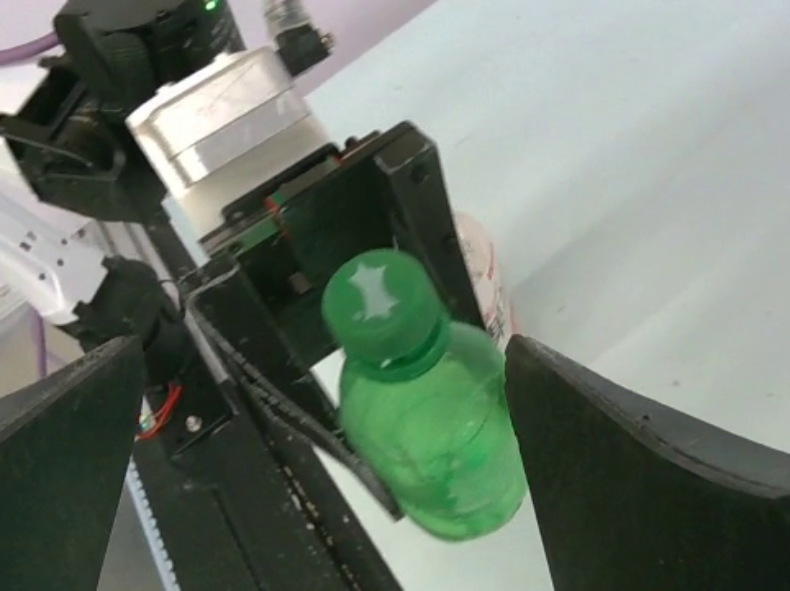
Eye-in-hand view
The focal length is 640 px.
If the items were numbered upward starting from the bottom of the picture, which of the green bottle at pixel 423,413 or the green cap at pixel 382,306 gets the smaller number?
The green bottle
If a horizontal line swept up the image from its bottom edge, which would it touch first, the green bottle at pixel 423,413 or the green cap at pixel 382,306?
The green bottle
